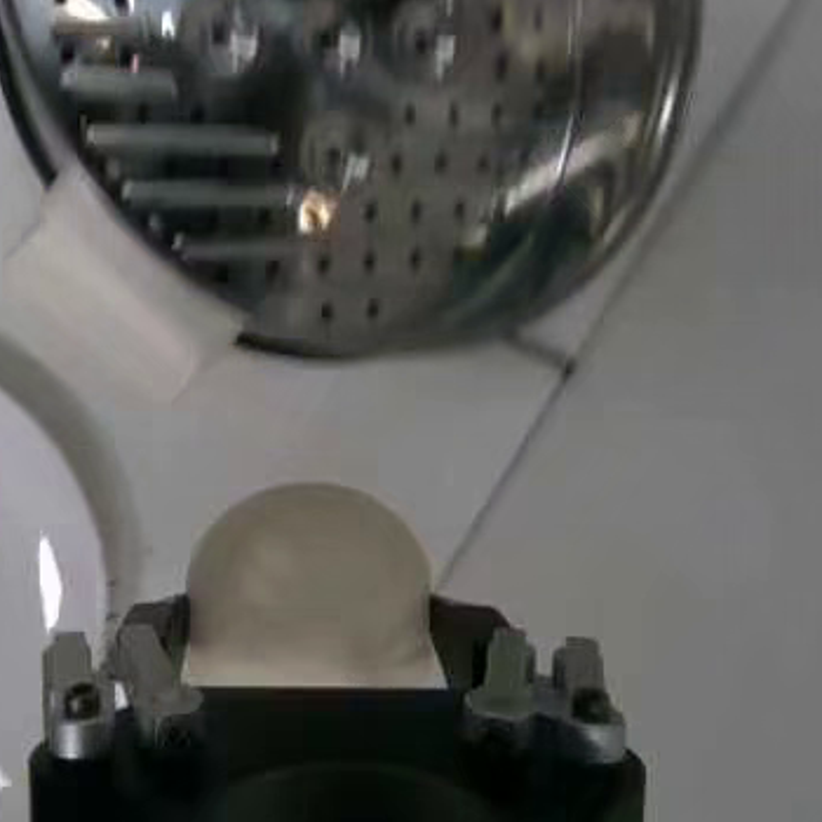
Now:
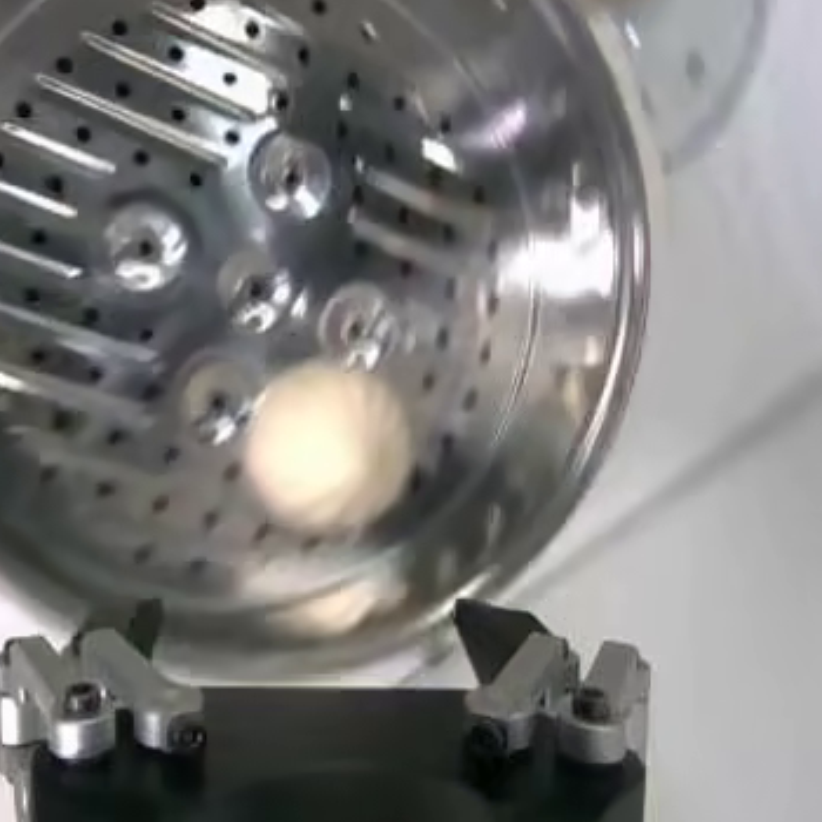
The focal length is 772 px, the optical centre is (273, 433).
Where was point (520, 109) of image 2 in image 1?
out of view
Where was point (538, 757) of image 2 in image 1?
on the gripper
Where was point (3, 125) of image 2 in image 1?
out of view
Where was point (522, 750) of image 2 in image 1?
on the gripper
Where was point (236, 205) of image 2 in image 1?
out of view
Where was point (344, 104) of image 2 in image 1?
out of view
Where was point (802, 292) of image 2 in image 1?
out of view
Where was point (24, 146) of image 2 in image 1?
out of view
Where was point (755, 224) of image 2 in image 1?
out of view
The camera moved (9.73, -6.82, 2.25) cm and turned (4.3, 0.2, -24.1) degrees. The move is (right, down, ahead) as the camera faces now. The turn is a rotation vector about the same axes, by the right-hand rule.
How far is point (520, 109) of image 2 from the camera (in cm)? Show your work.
Match in image 1: out of view, so can't triangulate
Depth ≈ 34.4 cm
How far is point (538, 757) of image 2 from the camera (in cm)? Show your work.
Match in image 1: it moves with the camera, so can't triangulate
Depth ≈ 14.8 cm
